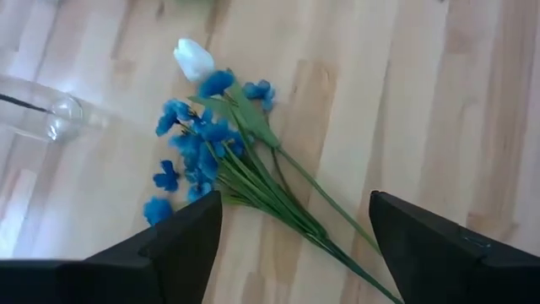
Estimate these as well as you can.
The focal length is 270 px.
Query: Seen by the camera, which item is not farther left, the white flower at (194,58) or the stem at (288,156)?
Result: The stem
Query: In a horizontally flipped copy of this image, which side of the stem at (288,156) would the white flower at (194,58) be on, left or right?
Result: Right
